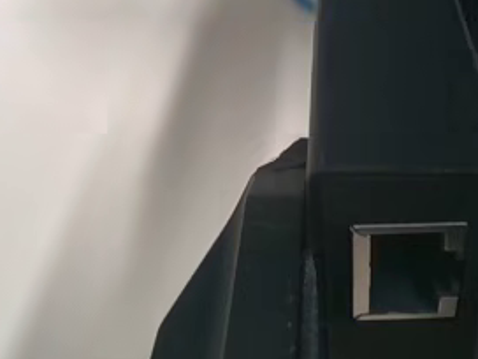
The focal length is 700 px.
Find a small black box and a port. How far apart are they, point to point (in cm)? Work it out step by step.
Small black box: at (412, 194), depth ≈ 6.7 cm
Port: at (408, 268), depth ≈ 7.3 cm
Gap across the image ≈ 0.8 cm
Depth gap = 7.3 − 6.7 = 0.6 cm
Total distance = √(gap across the image² + depth gap²) = √(0.8² + 0.6²) = 1.0 cm
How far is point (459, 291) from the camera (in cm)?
7.3
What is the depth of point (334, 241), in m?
0.070
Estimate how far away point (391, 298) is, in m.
0.074
